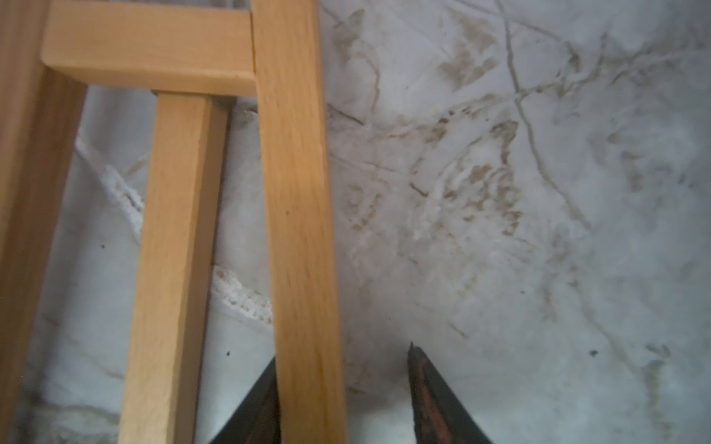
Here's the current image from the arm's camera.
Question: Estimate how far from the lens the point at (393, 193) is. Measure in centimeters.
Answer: approximately 10.0 centimeters

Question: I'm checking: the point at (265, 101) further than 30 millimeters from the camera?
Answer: yep

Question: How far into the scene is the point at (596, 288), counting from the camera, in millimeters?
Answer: approximately 98 millimeters

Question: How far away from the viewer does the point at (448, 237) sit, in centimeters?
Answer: approximately 9.9 centimeters

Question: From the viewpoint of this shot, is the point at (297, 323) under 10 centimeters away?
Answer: yep

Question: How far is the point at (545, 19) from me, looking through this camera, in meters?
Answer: approximately 0.104 meters

